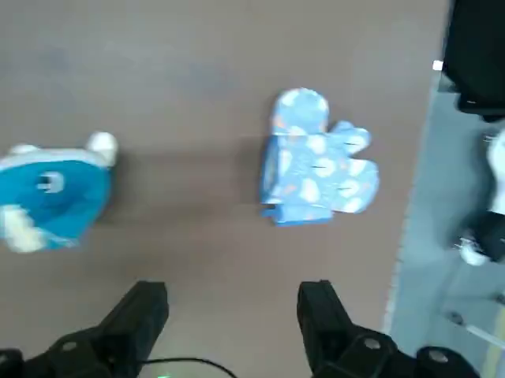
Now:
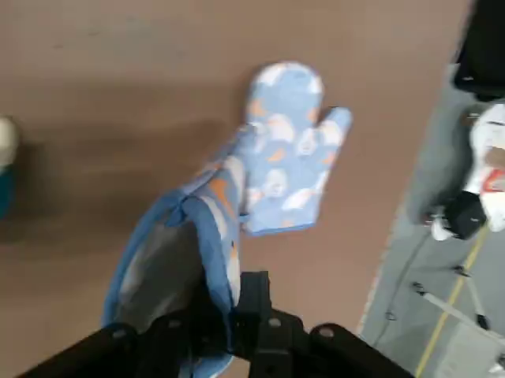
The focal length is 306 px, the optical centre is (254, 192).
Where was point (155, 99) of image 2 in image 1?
[206, 119]
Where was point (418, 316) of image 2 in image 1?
[463, 352]
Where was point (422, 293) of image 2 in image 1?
[462, 324]
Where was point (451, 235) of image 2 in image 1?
[484, 258]
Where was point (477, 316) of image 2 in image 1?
out of view
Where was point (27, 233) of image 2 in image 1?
[114, 219]
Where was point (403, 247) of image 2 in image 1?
[435, 273]
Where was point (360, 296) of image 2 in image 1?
[382, 293]
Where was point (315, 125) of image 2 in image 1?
[325, 135]
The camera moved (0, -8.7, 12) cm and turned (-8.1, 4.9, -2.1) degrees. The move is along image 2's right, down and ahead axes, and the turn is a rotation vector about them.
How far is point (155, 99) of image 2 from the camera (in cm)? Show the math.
Same point in image 1: (206, 119)
Lens distortion: small
With the camera's turn undone = (206, 119) rotated by (8.1, -4.9, 2.1) degrees = (180, 67)
Parallax in y = 67 - 99 = -32 px
Pixels from centre = 67 - 192 = -125 px
Depth = (focal length * move down - pixels from centre * move ahead) / parallax = (306 * (-8.7) - (-125) * 12) / (-32) = (-2662.2 - (-1500)) / (-32) = -1162.2 / (-32) = 36.3 cm
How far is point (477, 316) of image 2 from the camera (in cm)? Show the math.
Same point in image 1: out of view, so can't triangulate
Estimated depth ≈ 203.2 cm
